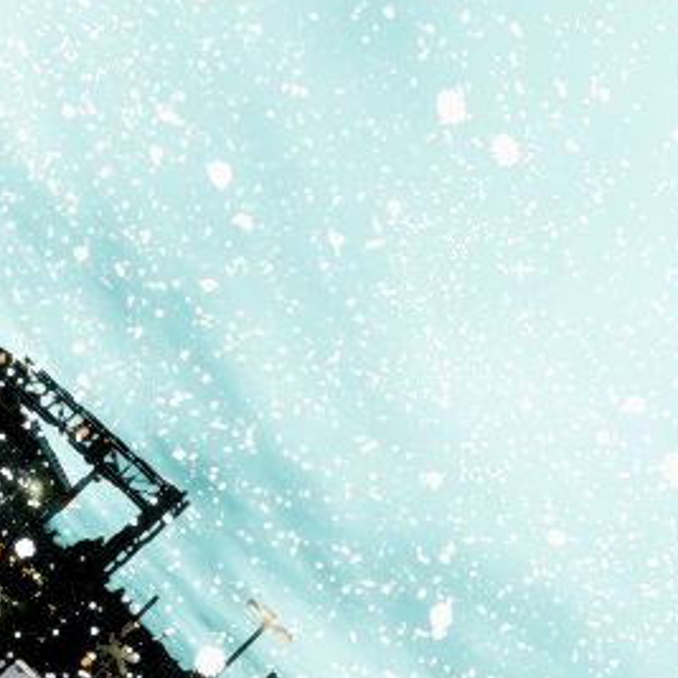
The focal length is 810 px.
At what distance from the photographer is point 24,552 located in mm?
5590

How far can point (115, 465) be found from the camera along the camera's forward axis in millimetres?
25585

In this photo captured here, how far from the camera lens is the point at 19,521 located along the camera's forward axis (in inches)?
2973

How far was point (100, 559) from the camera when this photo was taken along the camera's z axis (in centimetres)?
2388
